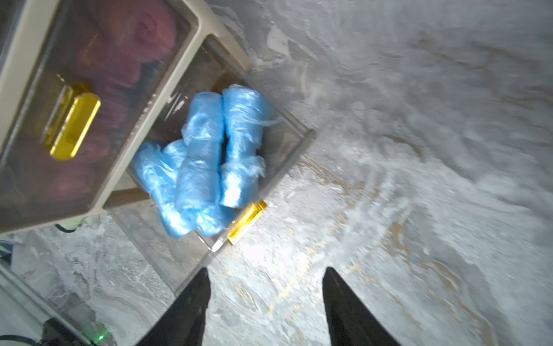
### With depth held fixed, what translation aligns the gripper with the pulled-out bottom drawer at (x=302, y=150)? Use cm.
3.4 cm right, 1.4 cm up.

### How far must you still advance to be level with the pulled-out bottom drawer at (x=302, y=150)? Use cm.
12.8 cm.

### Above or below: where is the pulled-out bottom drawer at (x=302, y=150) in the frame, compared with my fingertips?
Above.

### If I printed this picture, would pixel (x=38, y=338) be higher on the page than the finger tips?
No.

